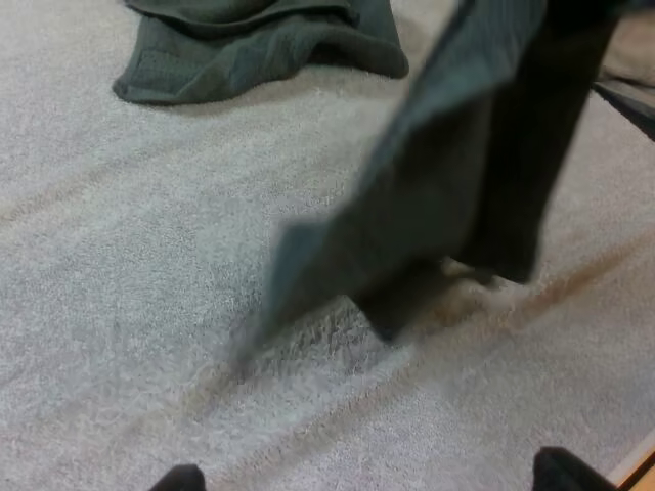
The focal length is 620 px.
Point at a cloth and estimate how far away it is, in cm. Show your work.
Pixel: (201, 50)
Endpoints: (134, 52), (402, 52)
Size in pixels = 402 - 134 = 268 px
Physical size ~ 23.0 cm
Distance = focal length * physical size / size in pixels = 620 * 23.0 / 268 = 53.2 cm
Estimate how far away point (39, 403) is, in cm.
33.6
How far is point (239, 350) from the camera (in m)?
0.382
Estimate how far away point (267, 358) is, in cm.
38.4
